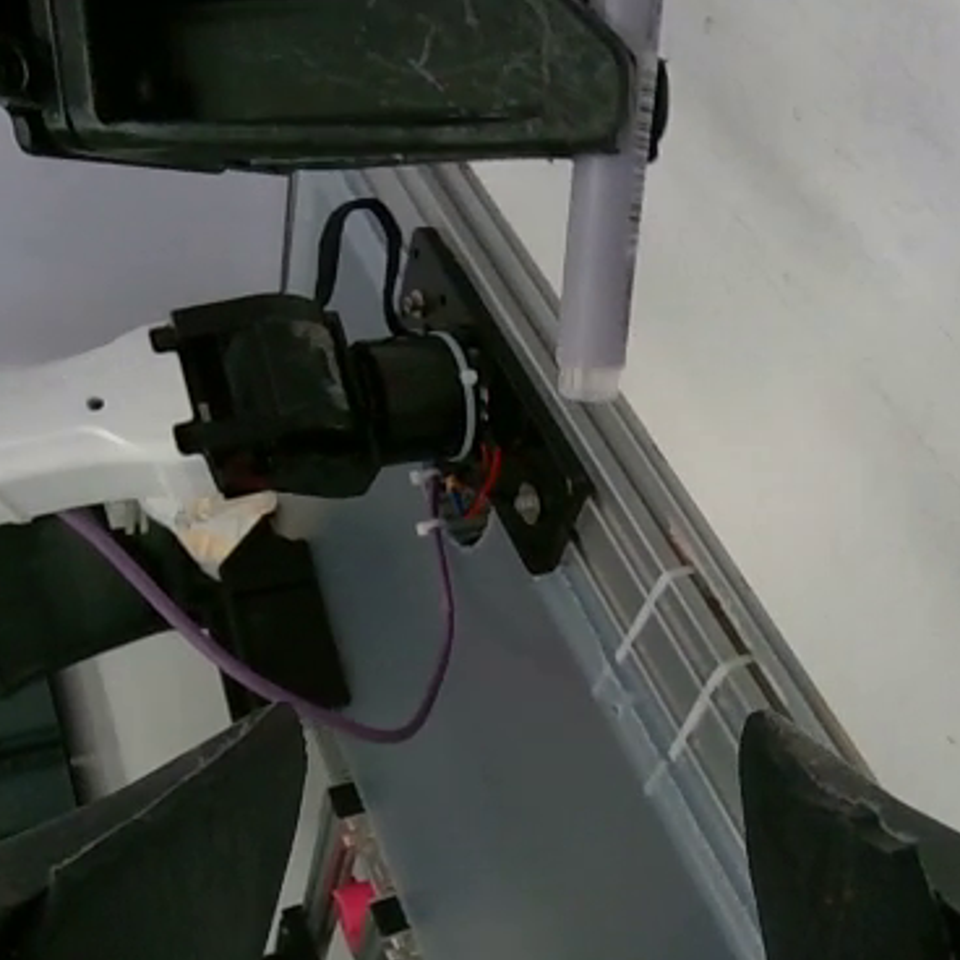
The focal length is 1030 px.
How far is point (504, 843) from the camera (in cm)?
62.4
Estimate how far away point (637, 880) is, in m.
0.484
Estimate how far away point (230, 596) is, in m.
0.830
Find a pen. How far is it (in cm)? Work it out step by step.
Pixel: (606, 202)
Edge pixels: (573, 182), (643, 189)
Span in pixels = sqrt((643 - 573)^2 + (189 - 182)^2) = 70 px
Physical span ≈ 1.1 cm
Distance = focal length * physical span / span in pixels = 1030 * 1.1 / 70 = 16.2 cm
